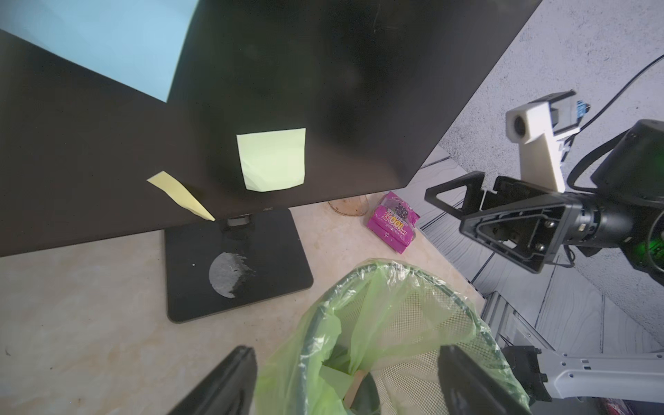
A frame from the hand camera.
20 cm of clearance, enough for the pink packet? Reply YES or NO.
YES

